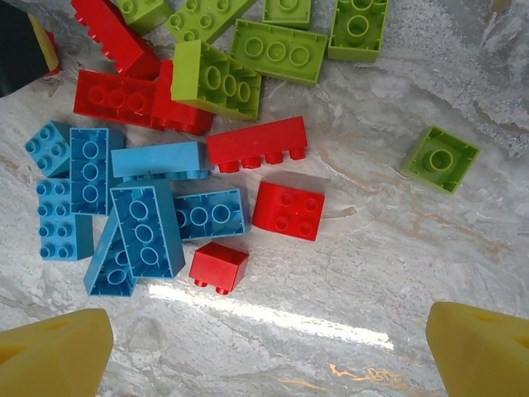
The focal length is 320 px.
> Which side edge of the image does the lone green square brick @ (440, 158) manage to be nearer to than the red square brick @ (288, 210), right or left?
Right.
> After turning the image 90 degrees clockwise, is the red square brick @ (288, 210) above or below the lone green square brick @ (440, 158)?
Above.
